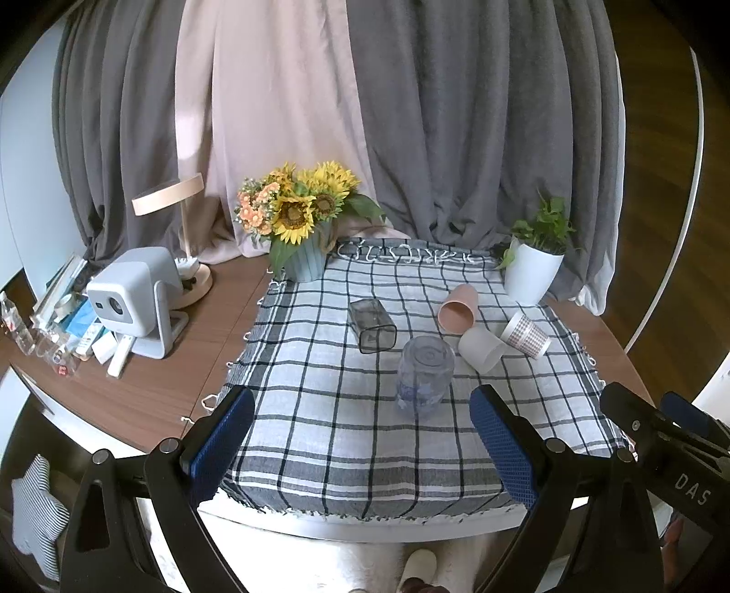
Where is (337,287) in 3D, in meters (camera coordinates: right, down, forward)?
(-0.056, -0.053, 0.650)

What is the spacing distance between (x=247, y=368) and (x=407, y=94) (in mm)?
641

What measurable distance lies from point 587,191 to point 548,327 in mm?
351

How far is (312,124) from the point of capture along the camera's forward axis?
1.811 feet

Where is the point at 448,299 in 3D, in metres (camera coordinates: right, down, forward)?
(0.166, -0.020, 0.520)

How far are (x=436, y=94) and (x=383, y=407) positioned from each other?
0.641 metres

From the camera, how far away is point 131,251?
43.7 centimetres

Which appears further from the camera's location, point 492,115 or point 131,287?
point 492,115

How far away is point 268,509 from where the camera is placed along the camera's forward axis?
0.336 meters

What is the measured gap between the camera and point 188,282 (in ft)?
1.963

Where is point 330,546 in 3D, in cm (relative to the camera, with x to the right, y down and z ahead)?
(-6.5, 48.9, 42.3)

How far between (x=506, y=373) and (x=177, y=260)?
81.9 centimetres

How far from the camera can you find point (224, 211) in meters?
0.730

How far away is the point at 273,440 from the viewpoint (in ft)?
1.145

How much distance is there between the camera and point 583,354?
1.543ft

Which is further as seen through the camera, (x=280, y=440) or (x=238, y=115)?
(x=238, y=115)

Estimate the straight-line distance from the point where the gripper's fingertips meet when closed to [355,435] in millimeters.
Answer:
272

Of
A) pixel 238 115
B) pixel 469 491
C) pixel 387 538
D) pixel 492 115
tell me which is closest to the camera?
pixel 469 491

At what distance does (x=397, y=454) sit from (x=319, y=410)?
0.131 m

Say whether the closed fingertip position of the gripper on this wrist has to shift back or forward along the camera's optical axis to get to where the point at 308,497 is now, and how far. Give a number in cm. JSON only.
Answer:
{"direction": "forward", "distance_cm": 16.5}

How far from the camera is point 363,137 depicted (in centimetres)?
62.7

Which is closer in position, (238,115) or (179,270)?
(238,115)

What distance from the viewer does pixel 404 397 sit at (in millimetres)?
363

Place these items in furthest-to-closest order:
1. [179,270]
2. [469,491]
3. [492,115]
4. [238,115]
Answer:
[179,270] > [238,115] > [492,115] > [469,491]

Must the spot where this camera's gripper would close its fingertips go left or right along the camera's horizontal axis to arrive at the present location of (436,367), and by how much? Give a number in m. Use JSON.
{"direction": "right", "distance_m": 0.089}

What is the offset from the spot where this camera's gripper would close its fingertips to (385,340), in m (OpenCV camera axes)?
(0.044, 0.022, 0.382)

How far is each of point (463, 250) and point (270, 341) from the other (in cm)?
56.4
